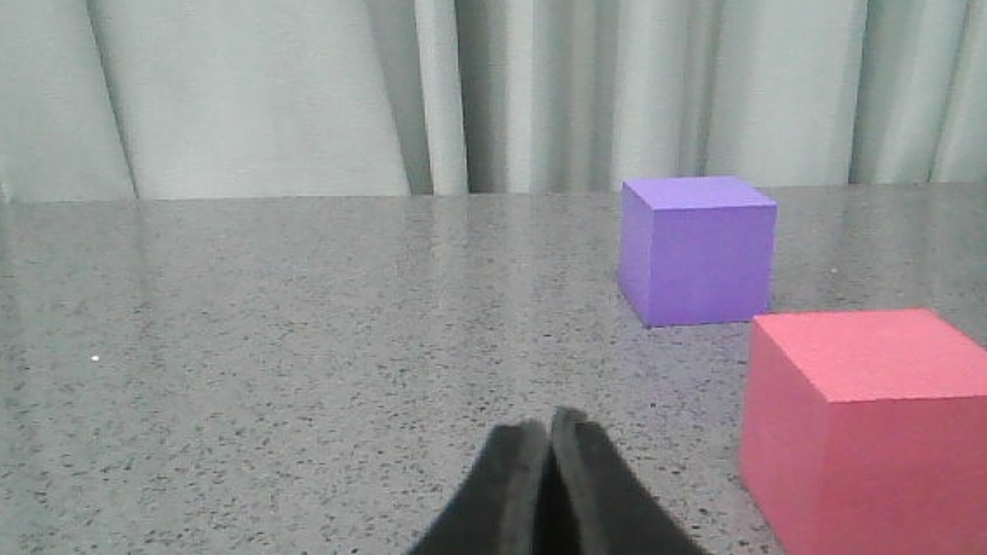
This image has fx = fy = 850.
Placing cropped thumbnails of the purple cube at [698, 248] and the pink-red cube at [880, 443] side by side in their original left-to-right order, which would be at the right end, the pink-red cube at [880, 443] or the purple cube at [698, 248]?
the pink-red cube
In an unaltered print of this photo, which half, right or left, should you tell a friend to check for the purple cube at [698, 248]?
right
